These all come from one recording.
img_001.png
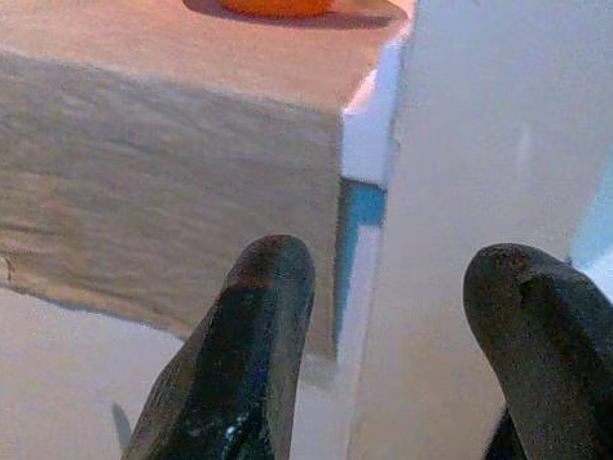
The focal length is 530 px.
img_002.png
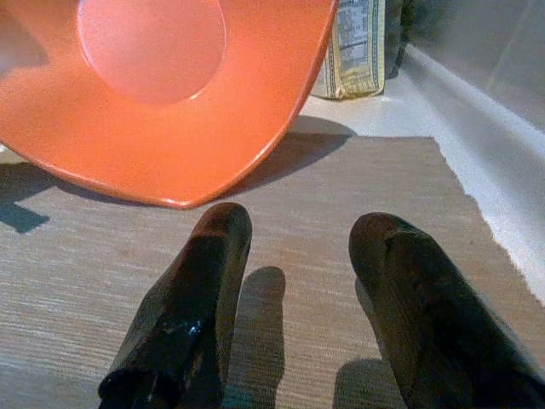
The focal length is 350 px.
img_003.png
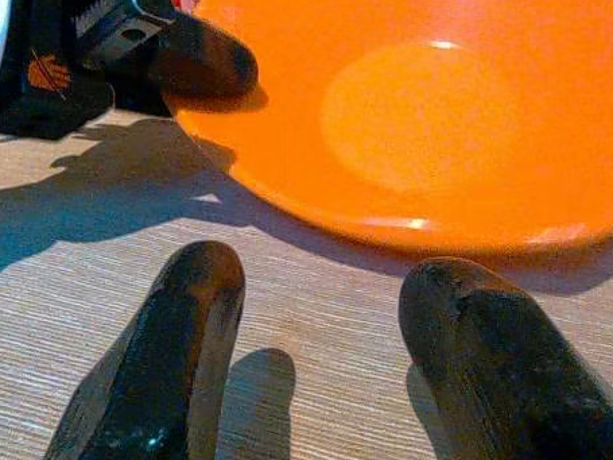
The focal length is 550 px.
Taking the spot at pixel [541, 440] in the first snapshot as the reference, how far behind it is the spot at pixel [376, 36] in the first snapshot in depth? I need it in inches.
Depth difference is 12.1 inches.
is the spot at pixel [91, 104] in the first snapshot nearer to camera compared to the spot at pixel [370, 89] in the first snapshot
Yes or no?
no
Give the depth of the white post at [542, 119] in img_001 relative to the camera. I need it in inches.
8.4 inches, roughly.
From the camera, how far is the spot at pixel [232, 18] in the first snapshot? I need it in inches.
15.8 inches or so.
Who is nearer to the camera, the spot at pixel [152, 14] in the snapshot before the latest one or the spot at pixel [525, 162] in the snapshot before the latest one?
The spot at pixel [525, 162] in the snapshot before the latest one.
